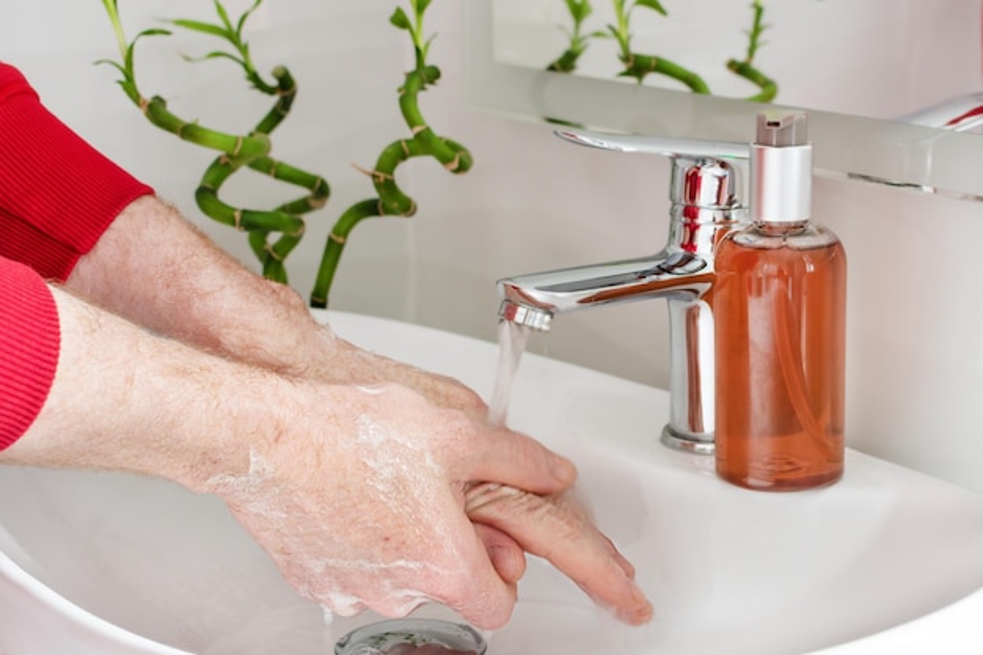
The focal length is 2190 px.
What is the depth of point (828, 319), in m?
1.034
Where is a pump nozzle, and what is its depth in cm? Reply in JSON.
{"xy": [781, 168], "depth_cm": 99.5}
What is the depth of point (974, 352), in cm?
105.9
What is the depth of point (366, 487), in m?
1.008
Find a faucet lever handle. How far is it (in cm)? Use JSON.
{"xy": [658, 145], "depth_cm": 104.6}
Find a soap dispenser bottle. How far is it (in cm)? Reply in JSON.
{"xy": [779, 325], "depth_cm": 102.9}
